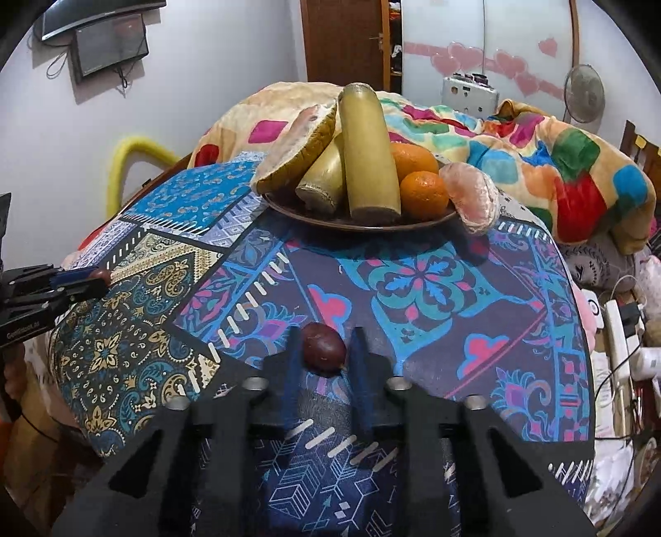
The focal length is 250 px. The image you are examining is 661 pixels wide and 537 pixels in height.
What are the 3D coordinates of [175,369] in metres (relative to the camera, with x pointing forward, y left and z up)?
(0.118, 0.082, -0.053)

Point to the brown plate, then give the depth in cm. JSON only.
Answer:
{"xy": [372, 226], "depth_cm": 16.1}

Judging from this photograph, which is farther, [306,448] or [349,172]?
[349,172]

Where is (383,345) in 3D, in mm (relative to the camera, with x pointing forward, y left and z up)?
(126, -31, -37)

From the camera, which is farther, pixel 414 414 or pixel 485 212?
pixel 485 212

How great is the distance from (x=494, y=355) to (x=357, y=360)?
0.086 meters

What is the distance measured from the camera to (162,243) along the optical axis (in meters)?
0.208

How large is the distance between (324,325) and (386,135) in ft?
0.458

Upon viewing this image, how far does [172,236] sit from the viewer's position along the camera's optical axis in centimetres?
21.5

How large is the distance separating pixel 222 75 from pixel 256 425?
1.958 metres

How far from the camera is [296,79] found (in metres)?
2.118

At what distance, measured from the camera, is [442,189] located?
0.514 ft

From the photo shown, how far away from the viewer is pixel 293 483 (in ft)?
0.257

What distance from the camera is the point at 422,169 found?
18.0 cm

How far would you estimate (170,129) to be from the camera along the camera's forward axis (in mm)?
1074

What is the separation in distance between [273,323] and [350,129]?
14.2 cm

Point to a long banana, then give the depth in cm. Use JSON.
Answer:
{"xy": [367, 152], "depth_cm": 15.9}

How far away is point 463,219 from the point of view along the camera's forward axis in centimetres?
15.9

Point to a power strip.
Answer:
(617, 326)

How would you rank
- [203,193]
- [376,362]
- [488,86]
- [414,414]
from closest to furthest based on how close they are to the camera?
[414,414] < [376,362] < [203,193] < [488,86]
